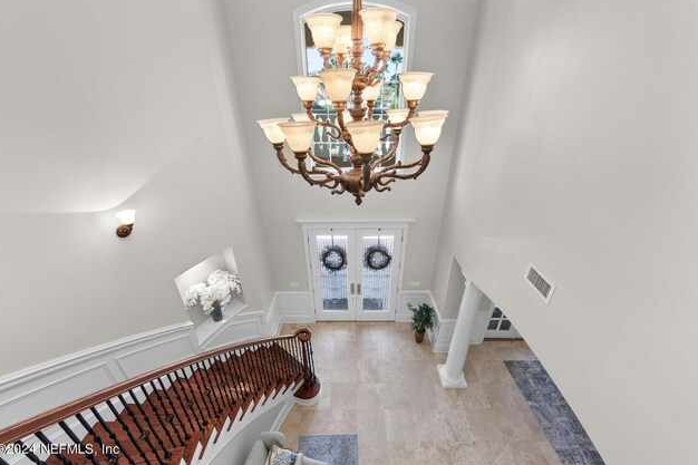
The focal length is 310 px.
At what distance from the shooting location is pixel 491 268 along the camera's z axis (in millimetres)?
3418

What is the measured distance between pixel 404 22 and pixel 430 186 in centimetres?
224

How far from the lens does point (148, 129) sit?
318cm

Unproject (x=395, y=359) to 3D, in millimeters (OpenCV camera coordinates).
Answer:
(810, 2224, 5450)

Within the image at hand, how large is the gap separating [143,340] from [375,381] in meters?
3.36

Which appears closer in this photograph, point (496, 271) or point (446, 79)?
point (496, 271)

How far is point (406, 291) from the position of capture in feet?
19.5

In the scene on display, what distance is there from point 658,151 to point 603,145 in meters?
0.34

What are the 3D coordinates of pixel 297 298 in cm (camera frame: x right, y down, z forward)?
(-100, 127, 601)

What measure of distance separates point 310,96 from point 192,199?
7.46 ft

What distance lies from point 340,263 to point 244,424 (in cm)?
287

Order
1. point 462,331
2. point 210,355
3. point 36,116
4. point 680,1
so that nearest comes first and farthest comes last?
point 680,1 < point 36,116 < point 210,355 < point 462,331

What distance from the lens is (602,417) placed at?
6.74ft

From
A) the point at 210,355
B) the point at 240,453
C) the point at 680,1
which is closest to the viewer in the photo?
the point at 680,1

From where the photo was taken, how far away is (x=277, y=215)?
5157mm

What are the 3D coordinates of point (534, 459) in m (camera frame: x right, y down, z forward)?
(2.38, 2.91, 3.98)

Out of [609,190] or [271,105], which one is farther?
[271,105]

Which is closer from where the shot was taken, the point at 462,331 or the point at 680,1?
the point at 680,1

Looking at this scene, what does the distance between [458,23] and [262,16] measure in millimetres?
2416

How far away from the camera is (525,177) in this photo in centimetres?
274

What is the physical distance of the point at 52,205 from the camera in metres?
2.57

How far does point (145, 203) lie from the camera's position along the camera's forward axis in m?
3.31

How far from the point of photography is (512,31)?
116 inches
